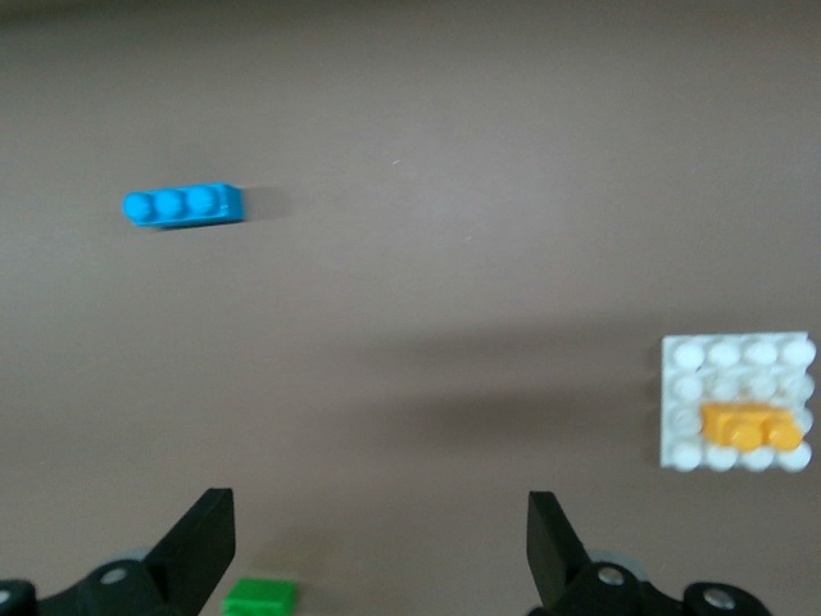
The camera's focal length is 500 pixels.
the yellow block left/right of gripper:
Right.
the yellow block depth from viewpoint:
16.9 inches.
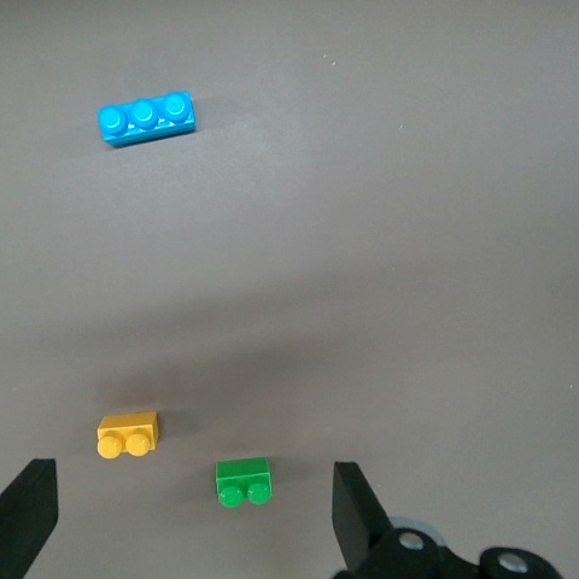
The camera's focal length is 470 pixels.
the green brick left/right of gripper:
Right.
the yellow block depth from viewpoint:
20.5 inches.
